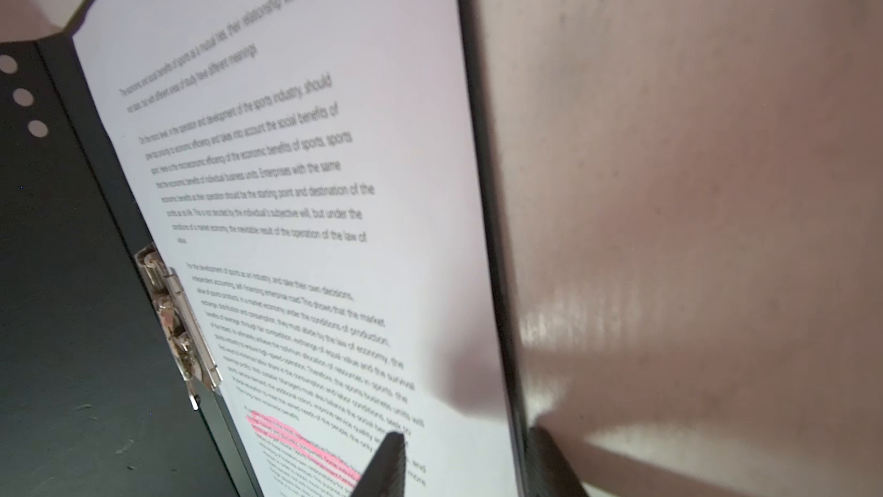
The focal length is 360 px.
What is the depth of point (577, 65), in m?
0.061
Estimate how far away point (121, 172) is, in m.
0.194
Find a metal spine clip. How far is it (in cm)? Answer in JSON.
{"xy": [185, 338], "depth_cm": 21.7}
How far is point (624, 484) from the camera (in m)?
0.086
